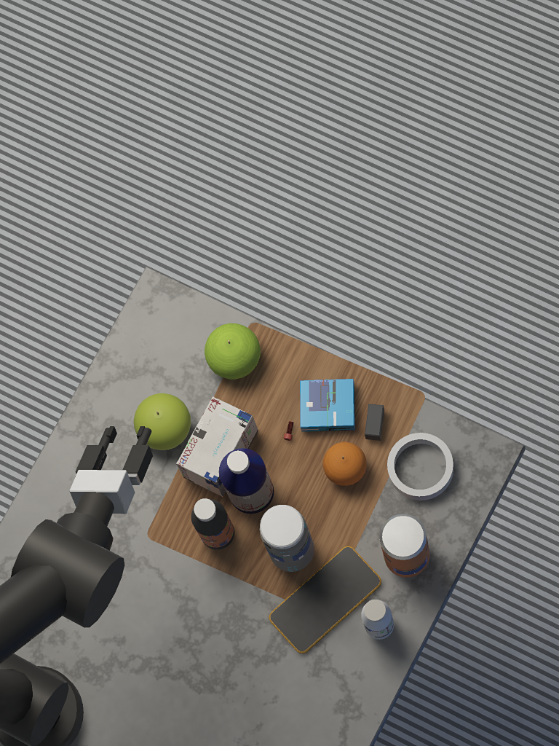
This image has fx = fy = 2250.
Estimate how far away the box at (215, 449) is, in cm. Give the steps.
Physical size ≈ 12.7 cm
Edges: (197, 484), (237, 409)
Size in the image = √((237 - 197)² + (484 - 409)²) = 85 px
Distance = focal length · physical size / size in the image = 2250 · 12.7 / 85 = 336.2 cm
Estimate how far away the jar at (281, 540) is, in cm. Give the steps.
Physical size ≈ 6.4 cm
Edges: (266, 547), (308, 529)
Size in the image = √((308 - 266)² + (547 - 529)²) = 46 px
Distance = focal length · physical size / size in the image = 2250 · 6.4 / 46 = 313.0 cm
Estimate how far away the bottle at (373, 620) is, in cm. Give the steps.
Physical size ≈ 4.1 cm
Edges: (363, 624), (391, 614)
Size in the image = √((391 - 363)² + (624 - 614)²) = 30 px
Distance = focal length · physical size / size in the image = 2250 · 4.1 / 30 = 307.5 cm
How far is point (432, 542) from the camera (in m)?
3.256
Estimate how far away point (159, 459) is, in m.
3.336
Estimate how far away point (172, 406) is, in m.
3.283
